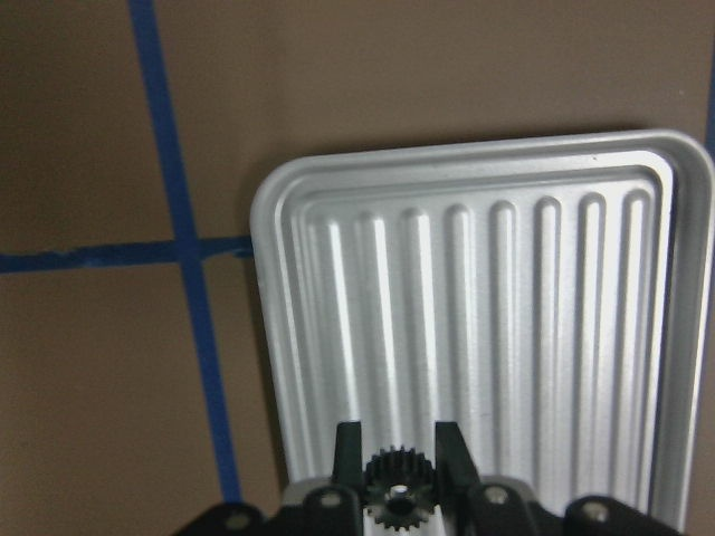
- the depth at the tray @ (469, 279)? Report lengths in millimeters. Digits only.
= 241
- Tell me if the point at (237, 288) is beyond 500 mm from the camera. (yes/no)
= No.
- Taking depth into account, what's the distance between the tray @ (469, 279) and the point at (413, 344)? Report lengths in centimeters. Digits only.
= 4.1
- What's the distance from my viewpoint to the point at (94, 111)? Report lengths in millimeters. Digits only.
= 217
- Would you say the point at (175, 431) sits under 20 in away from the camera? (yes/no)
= Yes.
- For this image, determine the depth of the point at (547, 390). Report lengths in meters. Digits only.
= 0.257
